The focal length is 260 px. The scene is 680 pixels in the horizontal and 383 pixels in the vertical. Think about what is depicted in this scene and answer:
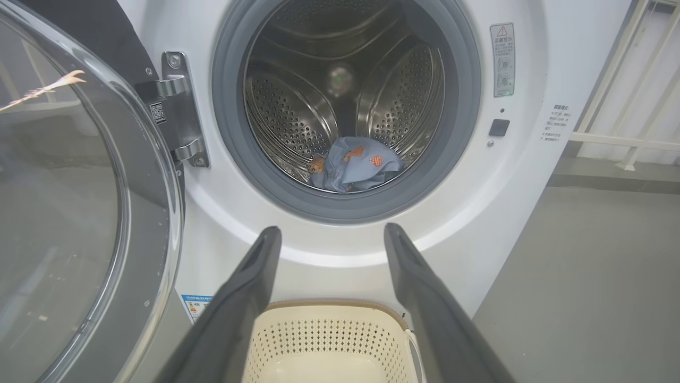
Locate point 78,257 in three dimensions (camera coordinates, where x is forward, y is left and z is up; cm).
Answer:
(18.4, 19.9, -5.4)

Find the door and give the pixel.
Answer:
(64, 212)

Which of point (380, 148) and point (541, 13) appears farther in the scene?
point (380, 148)

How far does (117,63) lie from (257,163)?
0.561 ft

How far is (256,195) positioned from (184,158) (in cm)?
10.1

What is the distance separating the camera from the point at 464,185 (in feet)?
1.180

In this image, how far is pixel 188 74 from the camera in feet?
0.873

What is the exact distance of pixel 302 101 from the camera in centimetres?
58.2

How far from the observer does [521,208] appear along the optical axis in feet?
1.180

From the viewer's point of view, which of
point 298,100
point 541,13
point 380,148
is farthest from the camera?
point 298,100

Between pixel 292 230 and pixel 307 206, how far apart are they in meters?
0.048

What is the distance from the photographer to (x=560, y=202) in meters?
1.022

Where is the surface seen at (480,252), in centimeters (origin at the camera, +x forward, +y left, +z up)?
(40.1, -21.9, -10.5)

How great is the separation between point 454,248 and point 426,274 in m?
0.361

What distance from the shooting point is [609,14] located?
24.0 cm

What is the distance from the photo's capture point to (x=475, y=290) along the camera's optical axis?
1.470 ft

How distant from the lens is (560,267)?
27.95 inches

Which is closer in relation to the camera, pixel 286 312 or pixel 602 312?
pixel 286 312
